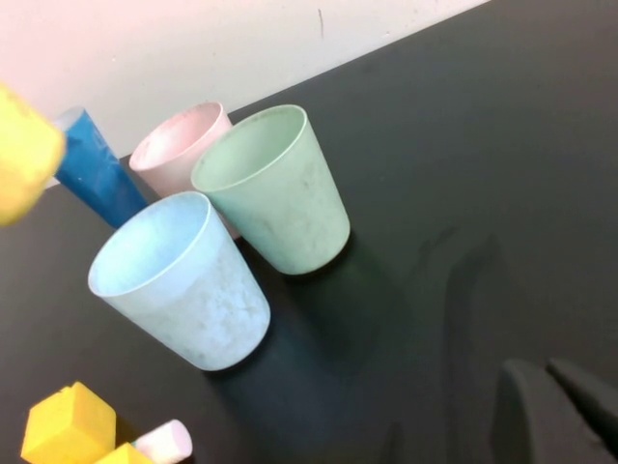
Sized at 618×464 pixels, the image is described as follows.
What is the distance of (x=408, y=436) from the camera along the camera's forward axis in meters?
0.23

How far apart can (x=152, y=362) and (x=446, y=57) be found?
11.89 inches

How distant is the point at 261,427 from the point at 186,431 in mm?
49

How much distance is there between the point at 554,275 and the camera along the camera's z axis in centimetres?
25.6

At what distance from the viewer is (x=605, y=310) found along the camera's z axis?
23.3cm

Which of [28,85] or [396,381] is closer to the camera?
[396,381]

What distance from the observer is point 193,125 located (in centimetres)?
40.6

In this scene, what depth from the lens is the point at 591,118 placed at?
31.6 cm

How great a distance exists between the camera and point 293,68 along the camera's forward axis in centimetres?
56.6

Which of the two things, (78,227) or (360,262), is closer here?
(360,262)

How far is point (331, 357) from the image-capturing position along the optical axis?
0.28m

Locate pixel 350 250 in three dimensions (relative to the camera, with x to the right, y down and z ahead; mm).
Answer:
(28, 7, 336)

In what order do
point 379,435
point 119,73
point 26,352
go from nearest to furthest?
point 379,435 → point 26,352 → point 119,73

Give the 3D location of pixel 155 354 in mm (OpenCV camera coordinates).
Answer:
(-91, 72, 365)

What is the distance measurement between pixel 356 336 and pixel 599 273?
0.11 metres

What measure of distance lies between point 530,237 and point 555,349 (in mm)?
65

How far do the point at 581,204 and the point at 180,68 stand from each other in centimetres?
43.3

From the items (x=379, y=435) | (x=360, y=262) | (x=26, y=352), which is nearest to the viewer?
(x=379, y=435)

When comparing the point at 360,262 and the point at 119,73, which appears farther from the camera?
the point at 119,73

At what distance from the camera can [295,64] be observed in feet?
1.85

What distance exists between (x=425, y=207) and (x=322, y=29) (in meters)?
0.28

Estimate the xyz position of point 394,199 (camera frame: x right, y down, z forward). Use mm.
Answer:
(56, -24, 348)

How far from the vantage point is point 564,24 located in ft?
1.29
